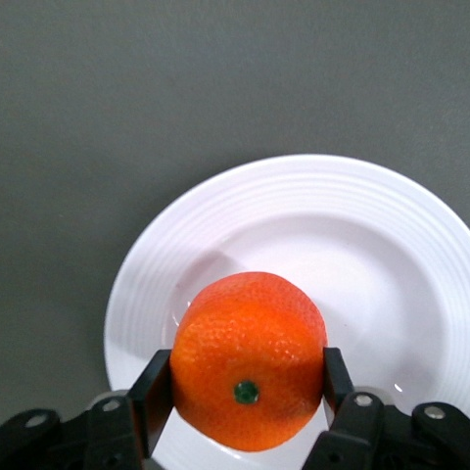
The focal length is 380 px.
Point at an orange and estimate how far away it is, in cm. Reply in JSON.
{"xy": [248, 357], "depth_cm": 13.4}
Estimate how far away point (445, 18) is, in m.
0.204
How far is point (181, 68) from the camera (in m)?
0.208
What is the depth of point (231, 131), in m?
0.216
